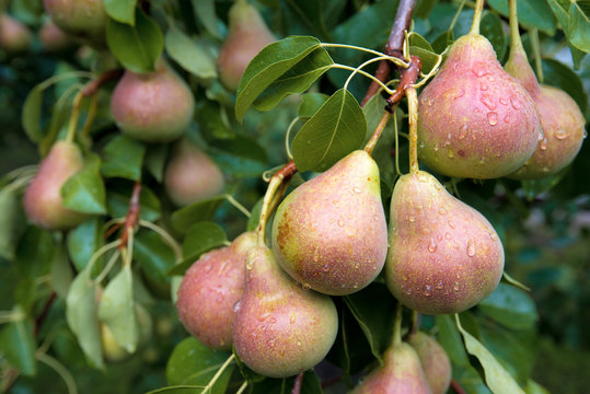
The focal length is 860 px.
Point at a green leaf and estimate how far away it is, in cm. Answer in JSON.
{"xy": [84, 317], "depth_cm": 66.8}
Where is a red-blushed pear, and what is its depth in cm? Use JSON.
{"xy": [475, 115], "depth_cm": 43.9}
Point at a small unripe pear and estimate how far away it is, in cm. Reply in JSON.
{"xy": [439, 248], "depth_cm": 43.5}
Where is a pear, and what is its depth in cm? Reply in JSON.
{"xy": [551, 119], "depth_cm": 50.4}
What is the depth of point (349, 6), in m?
0.733
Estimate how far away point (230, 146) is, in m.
0.775
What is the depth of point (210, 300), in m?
0.483
